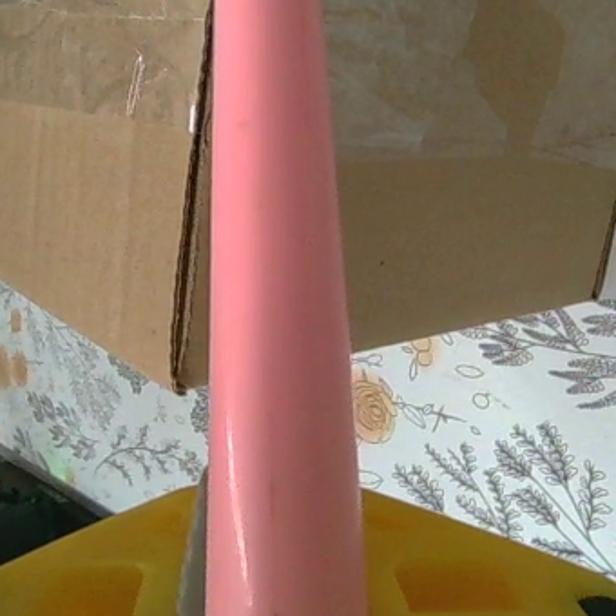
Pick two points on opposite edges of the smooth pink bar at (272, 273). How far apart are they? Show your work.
Actual size ≈ 1.2 cm
Endpoints: (212, 273), (343, 273)
Size in pixels = 343 − 212 = 131 px
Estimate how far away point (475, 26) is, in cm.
15.2
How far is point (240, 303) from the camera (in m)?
0.063
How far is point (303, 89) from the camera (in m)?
0.070
